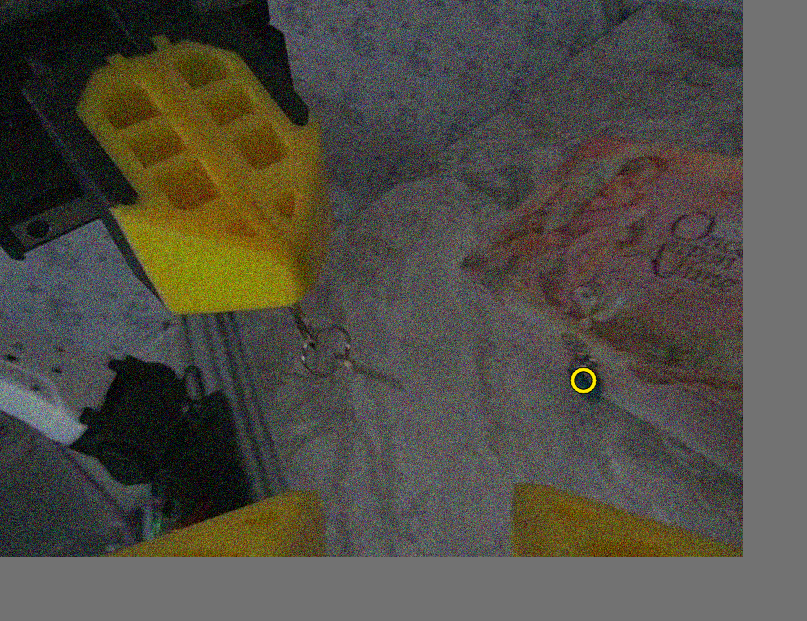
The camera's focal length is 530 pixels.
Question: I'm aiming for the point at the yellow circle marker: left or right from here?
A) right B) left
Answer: A

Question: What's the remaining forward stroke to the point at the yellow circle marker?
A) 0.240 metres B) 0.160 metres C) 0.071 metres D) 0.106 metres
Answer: A

